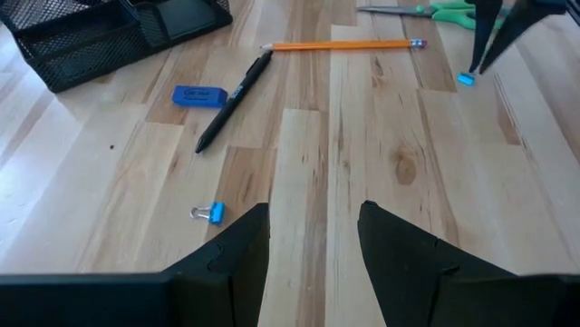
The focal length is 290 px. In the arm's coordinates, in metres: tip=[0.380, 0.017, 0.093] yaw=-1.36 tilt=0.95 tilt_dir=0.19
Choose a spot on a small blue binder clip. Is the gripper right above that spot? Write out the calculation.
Small blue binder clip: at (212, 213)
Where the gripper would land: (304, 283)
Offset right in the image ≈ -0.066 m
Offset up in the image ≈ 0.048 m
Image right, in the arm's axes = (cos(yaw), sin(yaw)) = (cos(-1.36), sin(-1.36)) = (0.209, -0.978)
Image up, in the arm's axes = (-sin(yaw), cos(yaw)) = (0.978, 0.209)
Move = offset right × image right + offset up × image up = -0.066 × (0.209, -0.978) + 0.048 × (0.978, 0.209) = (0.033, 0.075) m
New position = tip + move = (0.380, 0.017) + (0.033, 0.075) = (0.413, 0.092) m
Length of the move = √(0.033² + 0.075²) = 0.082 m
Lined up (within 0.02 m)? 0.082 ≥ 0.02, so no
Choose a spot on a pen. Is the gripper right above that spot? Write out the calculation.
Pen: at (258, 66)
Where the gripper would land: (304, 283)
Offset right in the image ≈ -0.042 m
Offset up in the image ≈ 0.205 m
Image right, in the arm's axes = (cos(yaw), sin(yaw)) = (cos(-1.36), sin(-1.36)) = (0.209, -0.978)
Image up, in the arm's axes = (-sin(yaw), cos(yaw)) = (0.978, 0.209)
Move = offset right × image right + offset up × image up = -0.042 × (0.209, -0.978) + 0.205 × (0.978, 0.209) = (0.192, 0.084) m
New position = tip + move = (0.380, 0.017) + (0.192, 0.084) = (0.572, 0.101) m
Length of the move = √(0.192² + 0.084²) = 0.210 m
Lined up (within 0.02 m)? 0.210 ≥ 0.02, so no
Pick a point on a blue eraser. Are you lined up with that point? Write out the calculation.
Blue eraser: at (190, 95)
Where the gripper would land: (304, 283)
Offset right in the image ≈ -0.102 m
Offset up in the image ≈ 0.162 m
Image right, in the arm's axes = (cos(yaw), sin(yaw)) = (cos(-1.36), sin(-1.36)) = (0.209, -0.978)
Image up, in the arm's axes = (-sin(yaw), cos(yaw)) = (0.978, 0.209)
Move = offset right × image right + offset up × image up = -0.102 × (0.209, -0.978) + 0.162 × (0.978, 0.209) = (0.137, 0.134) m
New position = tip + move = (0.380, 0.017) + (0.137, 0.134) = (0.517, 0.151) m
Length of the move = √(0.137² + 0.134²) = 0.192 m
Lined up (within 0.02 m)? 0.192 ≥ 0.02, so no
